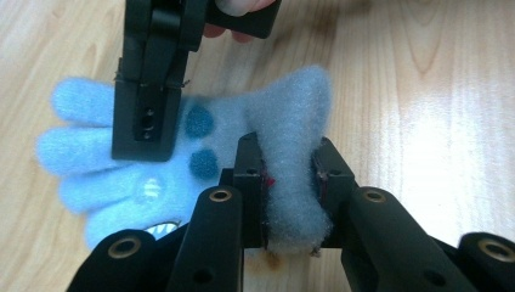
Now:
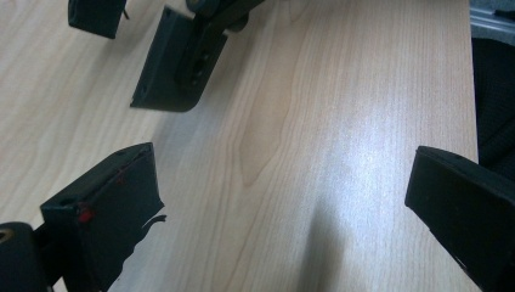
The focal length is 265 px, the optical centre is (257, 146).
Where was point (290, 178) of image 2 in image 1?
out of view
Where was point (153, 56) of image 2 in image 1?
moved
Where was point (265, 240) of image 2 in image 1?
out of view
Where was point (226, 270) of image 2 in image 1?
out of view
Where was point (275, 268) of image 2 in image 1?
out of view
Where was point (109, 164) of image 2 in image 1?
on the gripper
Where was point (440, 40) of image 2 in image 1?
out of view
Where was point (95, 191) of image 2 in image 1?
on the gripper
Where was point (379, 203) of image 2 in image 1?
out of view
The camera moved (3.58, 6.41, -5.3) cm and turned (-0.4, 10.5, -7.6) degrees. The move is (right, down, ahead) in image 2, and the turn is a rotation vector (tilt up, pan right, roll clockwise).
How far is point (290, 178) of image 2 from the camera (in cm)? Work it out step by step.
Match in image 1: out of view, so can't triangulate
Estimated depth: about 15.0 cm
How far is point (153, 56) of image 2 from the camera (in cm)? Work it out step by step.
Match in image 1: it moved, so can't triangulate
Estimated depth: about 9.1 cm
